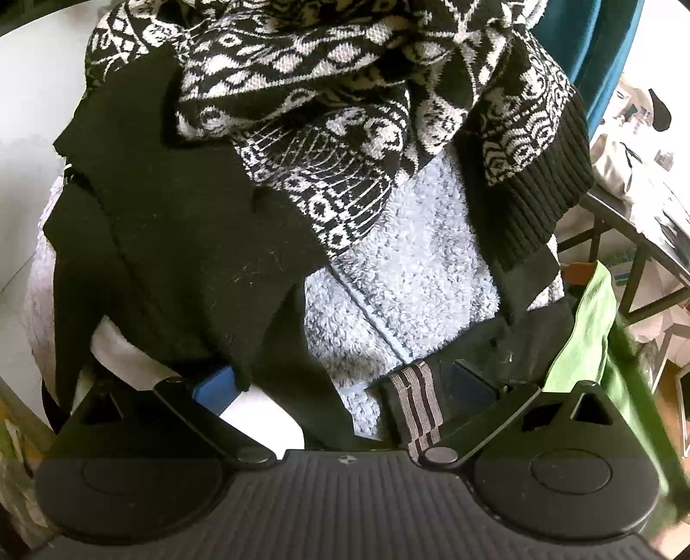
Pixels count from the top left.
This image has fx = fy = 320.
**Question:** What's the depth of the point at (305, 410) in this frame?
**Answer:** 0.153 m

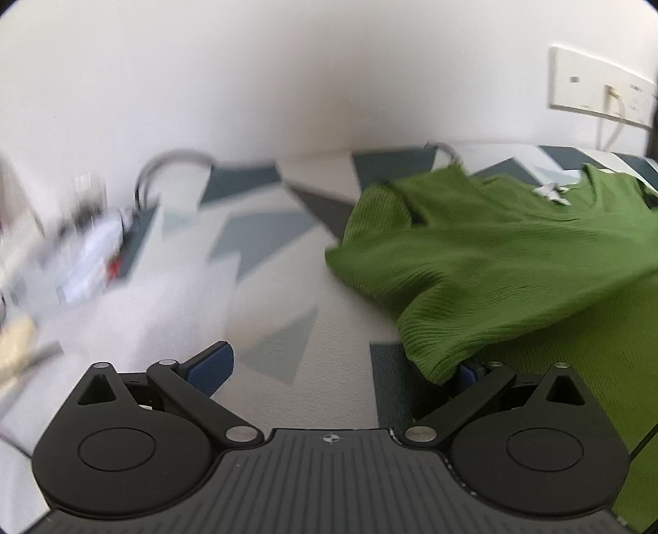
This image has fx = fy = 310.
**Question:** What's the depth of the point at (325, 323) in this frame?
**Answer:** 0.189 m

